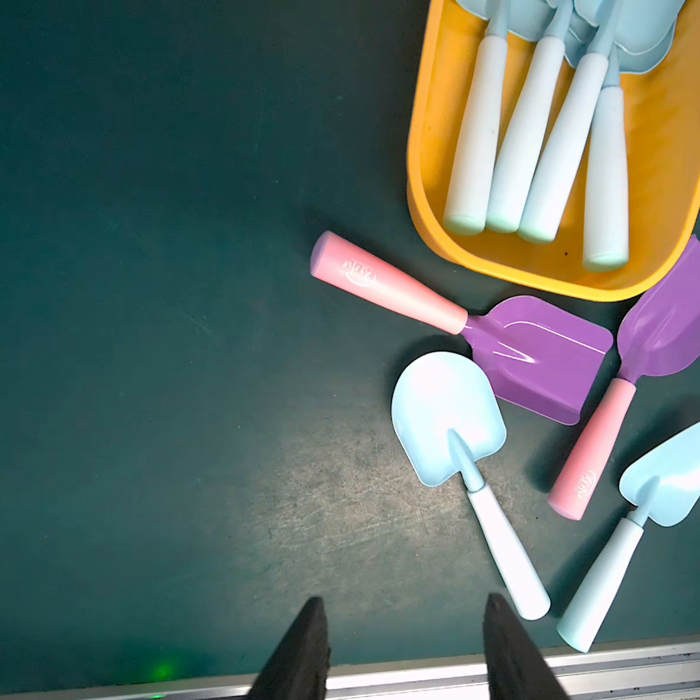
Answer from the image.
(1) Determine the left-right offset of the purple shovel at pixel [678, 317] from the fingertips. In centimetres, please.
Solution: Around 20.4 cm to the right.
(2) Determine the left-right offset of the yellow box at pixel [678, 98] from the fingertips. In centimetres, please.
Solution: Around 15.9 cm to the right.
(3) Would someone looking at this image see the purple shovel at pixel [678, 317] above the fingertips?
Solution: Yes.
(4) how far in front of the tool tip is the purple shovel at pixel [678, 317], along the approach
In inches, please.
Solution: Roughly 8.5 in ahead of the tips.
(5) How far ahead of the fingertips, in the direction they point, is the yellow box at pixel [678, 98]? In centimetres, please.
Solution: Approx. 20.9 cm.
